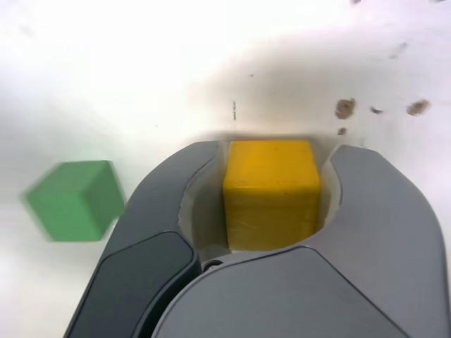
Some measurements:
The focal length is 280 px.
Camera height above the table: 162 millimeters
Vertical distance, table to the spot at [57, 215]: 41 millimeters
